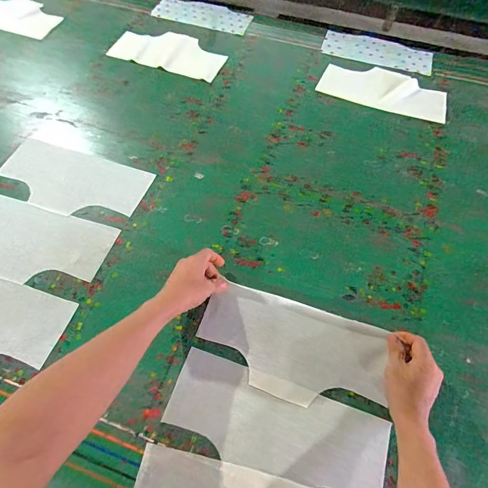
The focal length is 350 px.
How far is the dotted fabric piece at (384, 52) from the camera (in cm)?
94.7
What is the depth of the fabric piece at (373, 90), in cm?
85.7
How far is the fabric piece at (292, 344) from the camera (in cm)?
54.4
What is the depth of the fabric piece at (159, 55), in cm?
93.2
